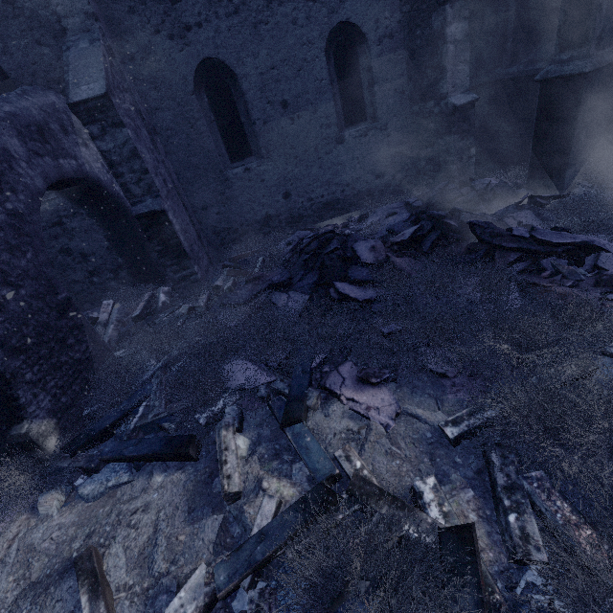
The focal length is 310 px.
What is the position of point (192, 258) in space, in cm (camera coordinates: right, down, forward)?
(-249, -106, 673)

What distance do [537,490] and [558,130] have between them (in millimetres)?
5918

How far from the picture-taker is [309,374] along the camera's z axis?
3883 millimetres

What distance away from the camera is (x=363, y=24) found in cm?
638

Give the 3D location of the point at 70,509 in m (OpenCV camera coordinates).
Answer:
(-2.61, 2.24, 3.39)

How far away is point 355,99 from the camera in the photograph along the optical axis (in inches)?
284

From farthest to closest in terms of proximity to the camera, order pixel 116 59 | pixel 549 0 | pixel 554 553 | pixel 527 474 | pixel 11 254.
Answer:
pixel 549 0
pixel 116 59
pixel 11 254
pixel 527 474
pixel 554 553

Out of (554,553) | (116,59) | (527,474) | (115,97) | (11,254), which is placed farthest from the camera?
(116,59)

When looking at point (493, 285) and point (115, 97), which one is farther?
point (115, 97)

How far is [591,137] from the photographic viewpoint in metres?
5.48

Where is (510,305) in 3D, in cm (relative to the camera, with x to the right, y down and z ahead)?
(250, -2, 377)

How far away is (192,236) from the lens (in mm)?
7176

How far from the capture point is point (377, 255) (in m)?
5.41

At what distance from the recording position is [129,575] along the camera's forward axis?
8.93ft

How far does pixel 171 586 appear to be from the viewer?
8.34ft

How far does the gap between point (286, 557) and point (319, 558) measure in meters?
0.25

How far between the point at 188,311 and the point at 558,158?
7361 millimetres

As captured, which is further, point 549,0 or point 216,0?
point 549,0

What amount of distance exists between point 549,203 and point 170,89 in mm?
7800

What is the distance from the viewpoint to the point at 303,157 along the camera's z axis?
24.6 feet

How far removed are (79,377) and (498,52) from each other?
10.7 metres

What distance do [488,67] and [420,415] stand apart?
8.45 m

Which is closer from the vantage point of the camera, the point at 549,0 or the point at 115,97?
the point at 115,97
